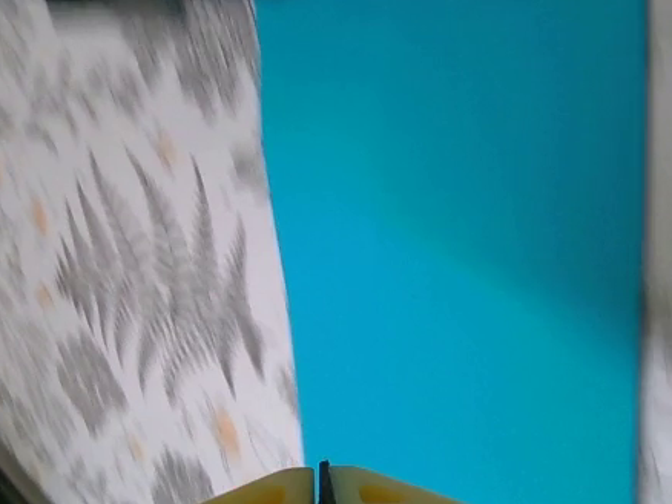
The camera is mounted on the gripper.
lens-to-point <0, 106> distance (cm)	29.6
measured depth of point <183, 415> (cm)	23.1
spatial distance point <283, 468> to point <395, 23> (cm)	13.8
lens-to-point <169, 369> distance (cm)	23.2
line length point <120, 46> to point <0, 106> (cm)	12.7
